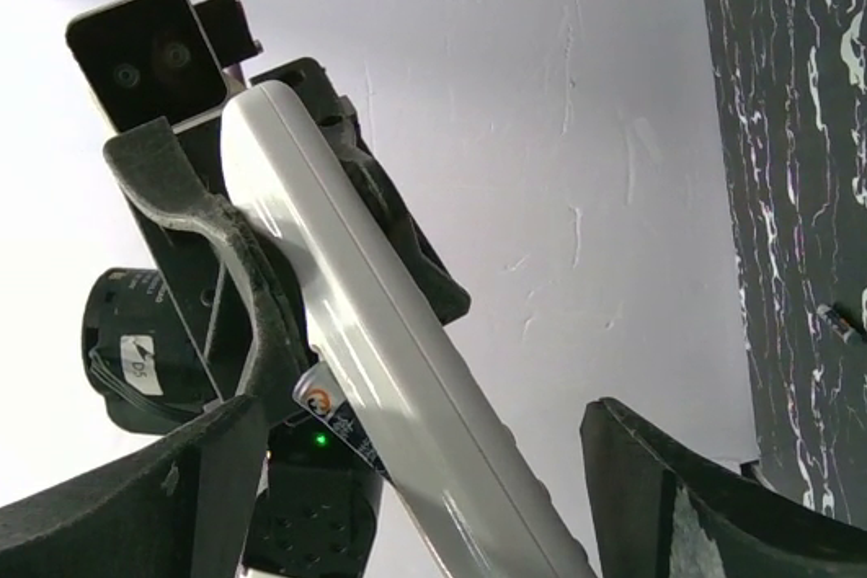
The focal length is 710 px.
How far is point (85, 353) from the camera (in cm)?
28.9
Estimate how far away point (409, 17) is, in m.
0.675
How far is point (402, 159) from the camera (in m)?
0.700
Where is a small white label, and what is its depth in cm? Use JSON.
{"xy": [136, 345], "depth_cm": 28.3}
